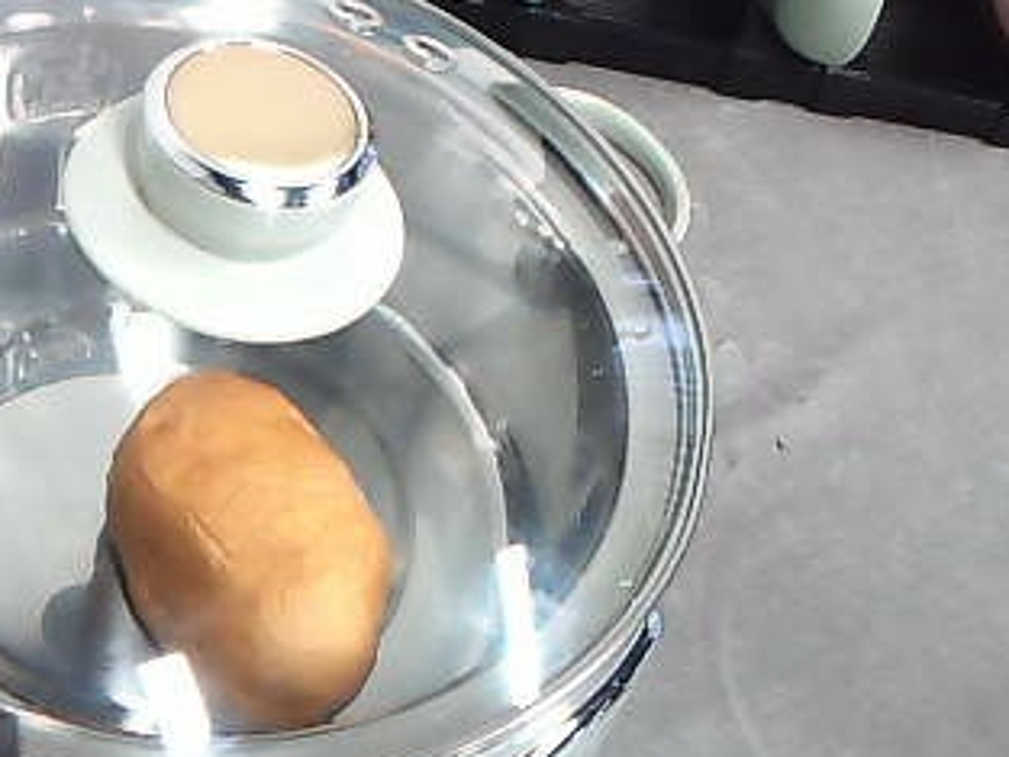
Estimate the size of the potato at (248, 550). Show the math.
Real span ~ 8.2 cm
Endpoints: (139, 418), (359, 684)
Span in the image = sqrt((359 - 139)**2 + (684 - 418)**2) = 345 px
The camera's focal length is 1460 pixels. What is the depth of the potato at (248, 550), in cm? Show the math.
Distance = focal length * real span / span in the image = 1460 * 8.2 / 345 = 34.7 cm
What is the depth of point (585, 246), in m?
0.40
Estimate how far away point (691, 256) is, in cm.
60.4
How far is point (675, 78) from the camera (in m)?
0.67
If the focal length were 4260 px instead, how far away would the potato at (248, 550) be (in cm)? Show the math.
Distance = focal length * real span / span in the image = 4260 * 8.2 / 345 = 101.3 cm
